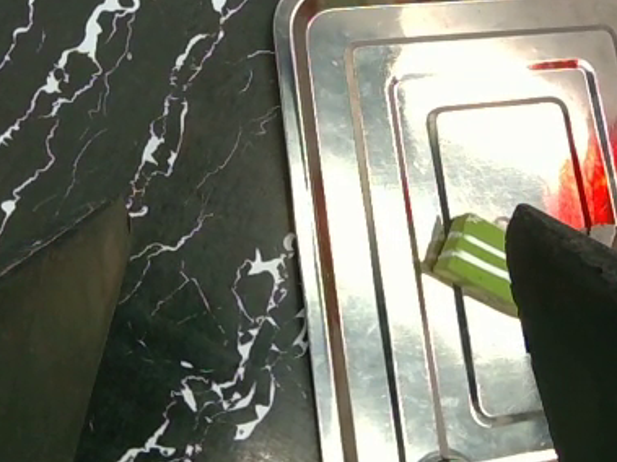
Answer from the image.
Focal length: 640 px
end effector approach distance the silver tray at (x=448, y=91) - 18.3 centimeters.
the silver tray left or right of hand - Right.
